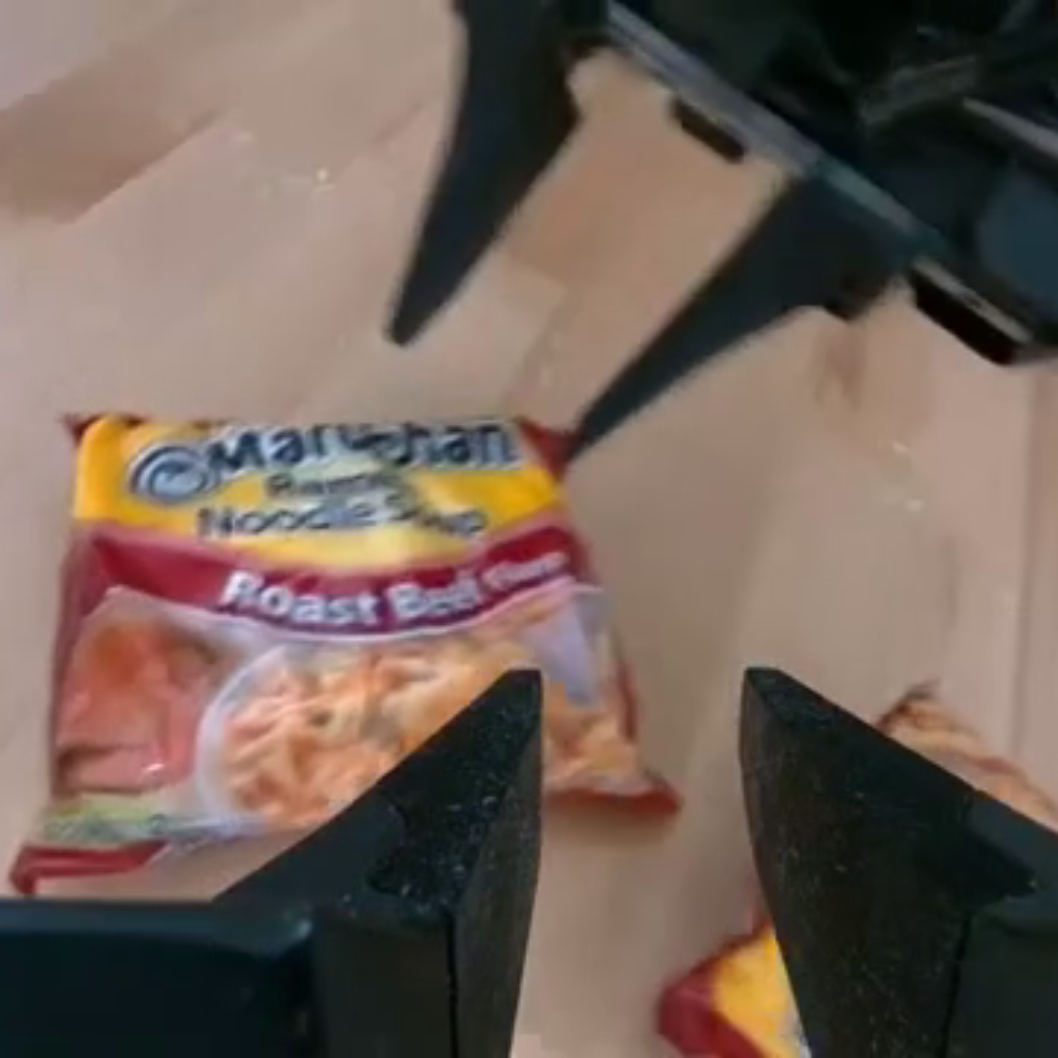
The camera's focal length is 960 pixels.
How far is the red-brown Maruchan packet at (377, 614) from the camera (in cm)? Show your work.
Real size ≈ 12.1 cm
Edge pixels: (58, 655), (597, 586)
Size in the image = √((597 - 58)² + (655 - 586)²) = 543 px
Distance = focal length × real size / size in the image = 960 × 12.1 / 543 = 21.4 cm
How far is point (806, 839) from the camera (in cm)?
8.4
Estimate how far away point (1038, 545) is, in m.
0.355
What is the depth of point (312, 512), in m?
0.222
